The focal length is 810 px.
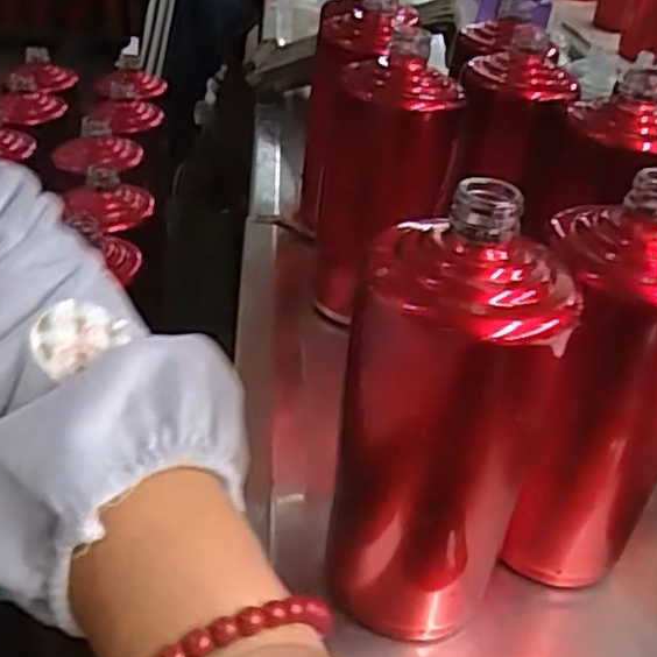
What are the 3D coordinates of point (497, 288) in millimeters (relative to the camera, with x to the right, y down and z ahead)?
(59, -14, 279)

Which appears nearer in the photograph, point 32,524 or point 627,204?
point 32,524

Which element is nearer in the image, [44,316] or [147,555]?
[147,555]

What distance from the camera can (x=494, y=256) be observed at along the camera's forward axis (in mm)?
283

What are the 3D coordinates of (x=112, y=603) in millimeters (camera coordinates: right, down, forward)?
(-64, 81, 249)

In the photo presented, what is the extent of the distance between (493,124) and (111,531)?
15.79 inches

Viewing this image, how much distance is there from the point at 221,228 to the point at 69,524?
1.187 m

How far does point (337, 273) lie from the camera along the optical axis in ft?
1.864

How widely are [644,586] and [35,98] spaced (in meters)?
0.744

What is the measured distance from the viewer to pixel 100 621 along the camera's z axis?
0.822 feet

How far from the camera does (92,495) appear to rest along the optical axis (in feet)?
0.795

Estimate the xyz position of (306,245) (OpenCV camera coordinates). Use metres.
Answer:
(-0.017, -0.069, 0.658)

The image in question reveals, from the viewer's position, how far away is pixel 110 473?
25.1cm

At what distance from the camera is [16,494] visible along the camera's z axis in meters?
0.253

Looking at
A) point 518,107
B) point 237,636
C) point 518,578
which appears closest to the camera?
point 237,636

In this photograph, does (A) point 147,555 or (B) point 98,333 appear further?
(B) point 98,333

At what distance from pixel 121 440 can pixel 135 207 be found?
17.51 inches

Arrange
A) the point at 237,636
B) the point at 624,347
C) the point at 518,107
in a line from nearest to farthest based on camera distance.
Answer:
the point at 237,636
the point at 624,347
the point at 518,107

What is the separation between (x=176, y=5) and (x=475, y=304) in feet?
4.003

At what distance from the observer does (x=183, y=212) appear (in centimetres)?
138.2

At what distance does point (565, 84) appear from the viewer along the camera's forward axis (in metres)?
0.534

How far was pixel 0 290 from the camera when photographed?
0.287 m

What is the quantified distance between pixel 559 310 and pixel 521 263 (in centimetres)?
2.2
